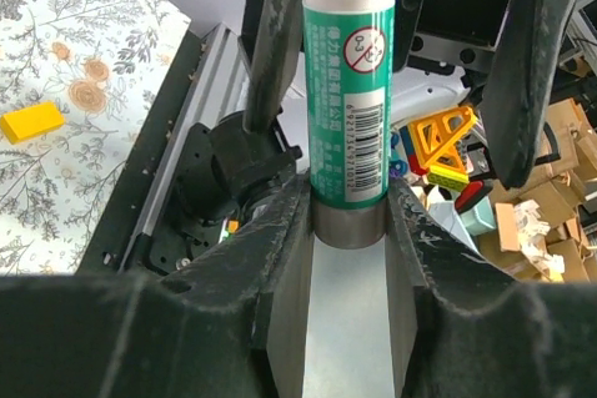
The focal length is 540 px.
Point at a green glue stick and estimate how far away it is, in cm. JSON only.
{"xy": [347, 5], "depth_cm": 10.6}
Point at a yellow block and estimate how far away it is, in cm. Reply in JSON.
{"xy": [35, 120], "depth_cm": 48.3}
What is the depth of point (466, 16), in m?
0.188
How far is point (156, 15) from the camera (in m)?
0.704
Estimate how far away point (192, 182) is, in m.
0.556
